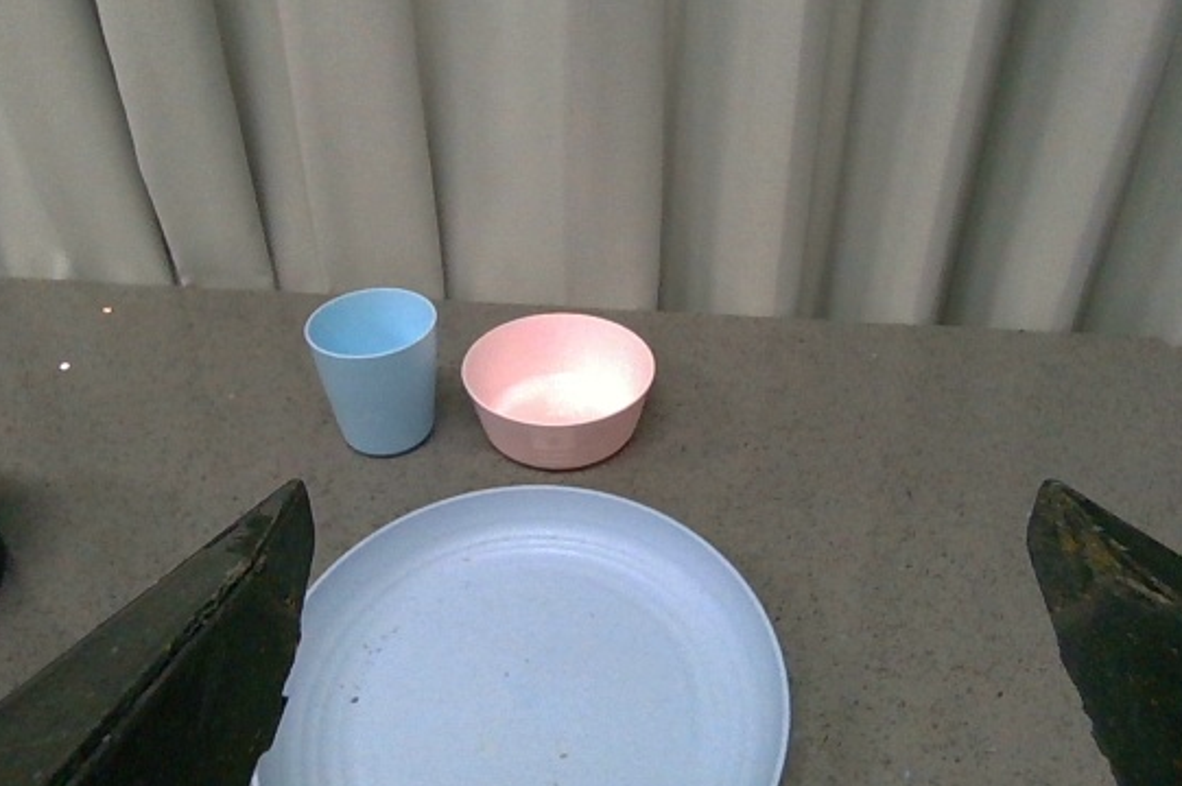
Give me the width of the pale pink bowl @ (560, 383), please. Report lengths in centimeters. 11.3
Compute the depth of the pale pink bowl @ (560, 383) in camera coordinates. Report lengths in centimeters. 58.8
